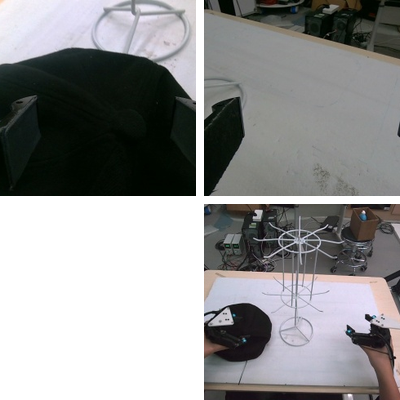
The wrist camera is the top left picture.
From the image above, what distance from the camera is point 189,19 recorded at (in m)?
0.27

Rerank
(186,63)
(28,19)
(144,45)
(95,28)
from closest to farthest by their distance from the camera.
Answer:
(186,63), (144,45), (95,28), (28,19)

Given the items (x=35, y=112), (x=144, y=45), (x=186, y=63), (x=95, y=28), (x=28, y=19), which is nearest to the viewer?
(x=35, y=112)

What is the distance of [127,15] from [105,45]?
7.3 cm

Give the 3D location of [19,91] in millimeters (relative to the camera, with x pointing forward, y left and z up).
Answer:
(120, 54, 4)

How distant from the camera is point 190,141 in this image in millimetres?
87

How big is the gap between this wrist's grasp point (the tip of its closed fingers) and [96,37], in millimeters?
182

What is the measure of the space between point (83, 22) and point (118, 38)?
0.07m

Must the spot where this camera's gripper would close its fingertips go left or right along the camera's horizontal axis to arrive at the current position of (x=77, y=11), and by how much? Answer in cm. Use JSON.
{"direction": "left", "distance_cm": 3.8}

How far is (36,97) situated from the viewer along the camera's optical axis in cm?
9.6

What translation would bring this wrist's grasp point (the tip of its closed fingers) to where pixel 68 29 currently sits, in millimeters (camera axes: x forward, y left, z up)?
(171, 50, 118)

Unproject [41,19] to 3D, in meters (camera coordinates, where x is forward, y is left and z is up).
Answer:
(0.309, 0.101, 0.139)

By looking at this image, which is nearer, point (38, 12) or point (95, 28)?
point (95, 28)

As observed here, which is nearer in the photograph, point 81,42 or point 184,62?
point 184,62

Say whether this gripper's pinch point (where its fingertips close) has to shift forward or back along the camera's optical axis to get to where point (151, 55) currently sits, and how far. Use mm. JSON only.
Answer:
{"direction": "forward", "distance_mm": 123}

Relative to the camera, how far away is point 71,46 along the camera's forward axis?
264 mm

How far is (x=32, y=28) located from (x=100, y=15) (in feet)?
0.39

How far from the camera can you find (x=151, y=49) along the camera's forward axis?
0.24m

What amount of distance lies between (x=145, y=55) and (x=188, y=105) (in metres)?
0.16

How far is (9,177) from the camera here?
66mm

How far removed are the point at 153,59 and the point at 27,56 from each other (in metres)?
0.18

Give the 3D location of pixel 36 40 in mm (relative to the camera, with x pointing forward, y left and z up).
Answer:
(282, 100, 94)

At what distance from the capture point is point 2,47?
283 millimetres

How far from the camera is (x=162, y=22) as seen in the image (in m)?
0.27

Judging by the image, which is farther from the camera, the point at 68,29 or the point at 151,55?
the point at 68,29

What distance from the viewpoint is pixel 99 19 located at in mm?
287

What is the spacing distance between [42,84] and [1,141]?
0.204 ft
